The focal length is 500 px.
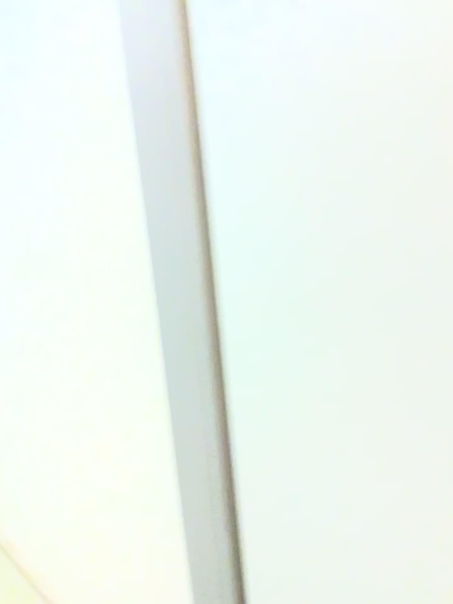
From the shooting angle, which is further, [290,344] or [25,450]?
[25,450]

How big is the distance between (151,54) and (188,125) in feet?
0.41

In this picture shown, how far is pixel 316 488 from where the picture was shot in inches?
18.4

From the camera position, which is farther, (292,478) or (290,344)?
(292,478)

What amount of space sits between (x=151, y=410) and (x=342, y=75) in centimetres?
79

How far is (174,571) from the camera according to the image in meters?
1.10

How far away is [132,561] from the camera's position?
1214mm

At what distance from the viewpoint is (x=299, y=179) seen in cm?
42

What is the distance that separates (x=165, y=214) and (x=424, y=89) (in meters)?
0.51

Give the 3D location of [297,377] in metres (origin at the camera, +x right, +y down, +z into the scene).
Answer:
(0.07, 0.08, 0.47)

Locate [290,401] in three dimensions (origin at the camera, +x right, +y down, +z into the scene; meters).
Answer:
(0.06, 0.10, 0.49)

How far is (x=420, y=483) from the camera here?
323mm

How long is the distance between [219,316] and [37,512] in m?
1.33

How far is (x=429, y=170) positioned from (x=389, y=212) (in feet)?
0.14

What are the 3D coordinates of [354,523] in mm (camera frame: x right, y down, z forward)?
(105, 187, 410)

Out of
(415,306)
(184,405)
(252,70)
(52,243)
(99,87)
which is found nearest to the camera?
(415,306)

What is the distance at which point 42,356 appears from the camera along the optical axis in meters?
1.30

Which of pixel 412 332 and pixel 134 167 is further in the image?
pixel 134 167

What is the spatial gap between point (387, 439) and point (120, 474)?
0.93 meters

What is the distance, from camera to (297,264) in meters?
0.44

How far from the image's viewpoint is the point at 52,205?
3.56 ft

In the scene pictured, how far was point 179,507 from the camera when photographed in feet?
2.76

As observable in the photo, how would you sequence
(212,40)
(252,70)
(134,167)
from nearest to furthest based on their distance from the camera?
(252,70), (212,40), (134,167)
